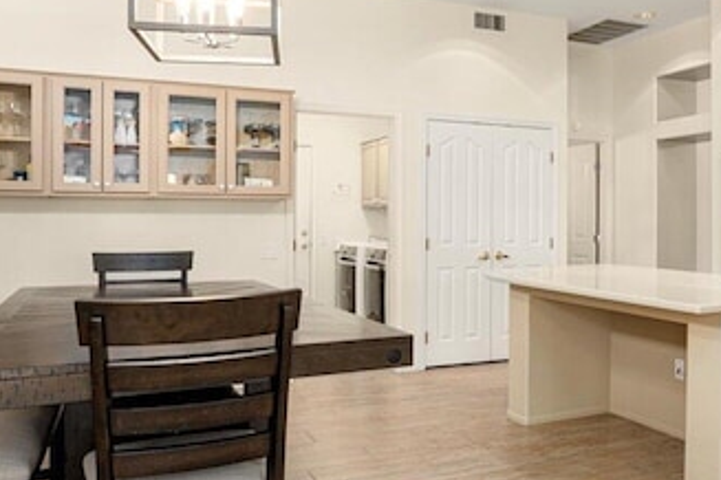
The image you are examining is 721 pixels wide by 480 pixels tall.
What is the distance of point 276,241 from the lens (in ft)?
16.4

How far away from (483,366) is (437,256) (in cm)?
98

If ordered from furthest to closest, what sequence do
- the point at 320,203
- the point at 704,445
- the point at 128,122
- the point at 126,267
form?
the point at 320,203 > the point at 128,122 > the point at 126,267 > the point at 704,445

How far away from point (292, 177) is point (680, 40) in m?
3.70

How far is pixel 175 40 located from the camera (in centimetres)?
292

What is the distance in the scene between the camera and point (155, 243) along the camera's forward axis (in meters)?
4.76

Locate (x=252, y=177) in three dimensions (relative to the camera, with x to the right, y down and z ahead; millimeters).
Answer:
(-703, -423, 4744)

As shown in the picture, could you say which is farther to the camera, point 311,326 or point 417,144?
point 417,144

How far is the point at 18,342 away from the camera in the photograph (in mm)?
2016

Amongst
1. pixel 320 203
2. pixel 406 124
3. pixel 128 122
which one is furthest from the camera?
pixel 320 203

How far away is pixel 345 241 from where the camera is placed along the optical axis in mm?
7707

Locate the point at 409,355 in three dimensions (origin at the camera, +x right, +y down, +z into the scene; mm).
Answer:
(144, 329, 1973)

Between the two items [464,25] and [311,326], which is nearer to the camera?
[311,326]

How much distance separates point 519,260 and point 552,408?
1993 mm

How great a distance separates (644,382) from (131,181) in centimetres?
331

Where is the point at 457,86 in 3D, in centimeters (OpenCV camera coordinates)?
(80, -124, 553)

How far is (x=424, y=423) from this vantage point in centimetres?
403

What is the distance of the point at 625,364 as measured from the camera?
3972 millimetres

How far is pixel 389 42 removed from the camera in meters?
5.31

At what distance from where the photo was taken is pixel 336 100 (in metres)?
5.15

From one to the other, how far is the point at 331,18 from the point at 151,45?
2681 mm

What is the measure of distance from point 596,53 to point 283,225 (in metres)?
3.74

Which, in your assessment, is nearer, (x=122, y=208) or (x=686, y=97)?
(x=122, y=208)
